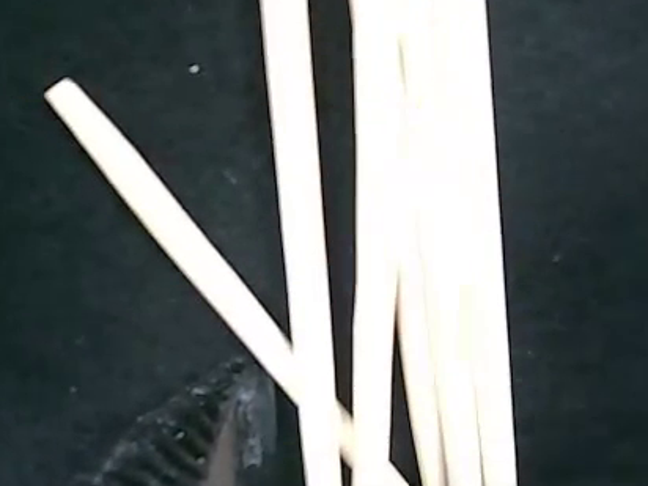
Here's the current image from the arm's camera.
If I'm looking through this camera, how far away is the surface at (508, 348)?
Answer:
Around 118 millimeters
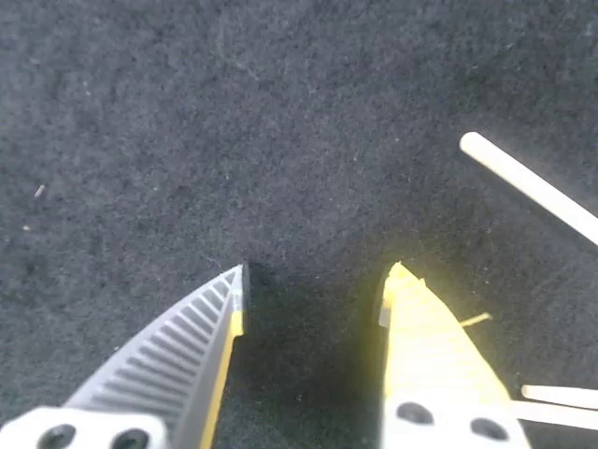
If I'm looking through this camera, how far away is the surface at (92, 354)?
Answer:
Around 129 millimeters
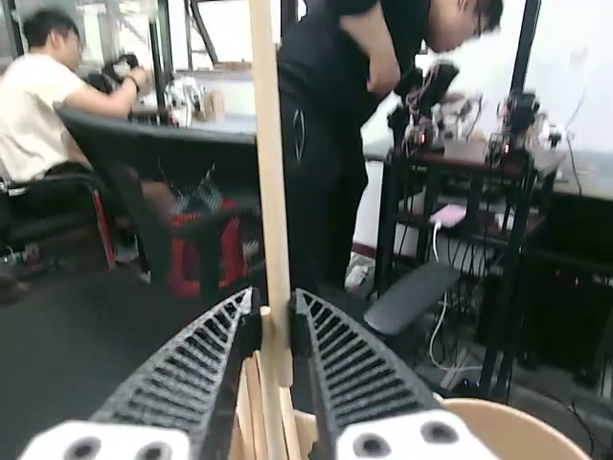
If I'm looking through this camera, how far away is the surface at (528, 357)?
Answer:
Around 1521 millimeters
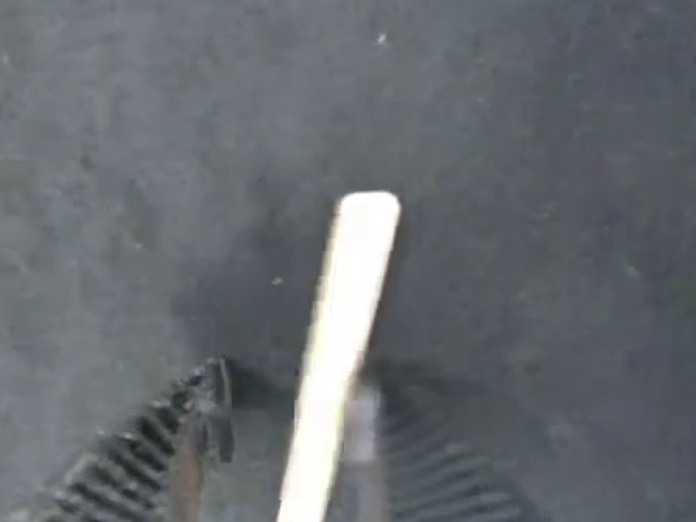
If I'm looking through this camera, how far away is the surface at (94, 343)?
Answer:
Around 128 millimeters
